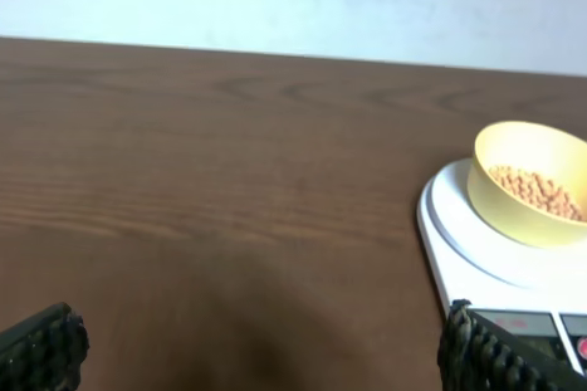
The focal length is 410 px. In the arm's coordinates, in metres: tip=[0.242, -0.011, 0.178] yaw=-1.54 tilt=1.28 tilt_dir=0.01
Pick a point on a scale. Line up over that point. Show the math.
Scale: pixel (556, 294)
Spot straight below the gripper: below the image
Error right in the image ≈ 0.229 m
Error up in the image ≈ 0.121 m
Image right, in the arm's axes = (cos(yaw), sin(yaw)) = (cos(-1.54), sin(-1.54)) = (0.031, -1.000)
Image up, in the arm's axes = (-sin(yaw), cos(yaw)) = (1.000, 0.031)
Move = error right × image right + error up × image up = 0.229 × (0.031, -1.000) + 0.121 × (1.000, 0.031) = (0.128, -0.225) m
Target = tip + move = (0.242, -0.011) + (0.128, -0.225) = (0.370, -0.236) m
Distance to move = √(0.128² + (-0.225)²) = 0.259 m
Lined up already (within 0.02 m)? 0.259 ≥ 0.02, so no
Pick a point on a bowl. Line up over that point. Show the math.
Bowl: pixel (531, 146)
Spot straight below the gripper: below the image
Error right in the image ≈ 0.244 m
Error up in the image ≈ 0.243 m
Image right, in the arm's axes = (cos(yaw), sin(yaw)) = (cos(-1.54), sin(-1.54)) = (0.031, -1.000)
Image up, in the arm's axes = (-sin(yaw), cos(yaw)) = (1.000, 0.031)
Move = error right × image right + error up × image up = 0.244 × (0.031, -1.000) + 0.243 × (1.000, 0.031) = (0.251, -0.236) m
Target = tip + move = (0.242, -0.011) + (0.251, -0.236) = (0.493, -0.247) m
Distance to move = √(0.251² + (-0.236)²) = 0.345 m
Lined up already (within 0.02 m)? 0.345 ≥ 0.02, so no
